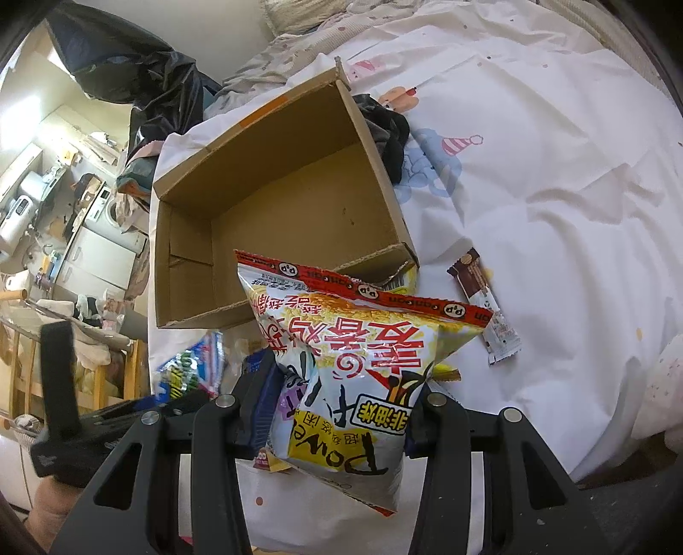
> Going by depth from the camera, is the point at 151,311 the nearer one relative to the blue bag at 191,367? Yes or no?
No
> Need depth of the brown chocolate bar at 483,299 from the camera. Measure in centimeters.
The brown chocolate bar at 483,299 sits about 17 cm away.
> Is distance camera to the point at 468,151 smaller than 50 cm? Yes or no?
Yes
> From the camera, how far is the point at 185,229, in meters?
Roughly 0.33 m from the viewpoint.
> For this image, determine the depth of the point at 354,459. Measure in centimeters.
I'd say 7 cm.
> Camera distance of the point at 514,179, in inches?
Somewhere near 8 in.
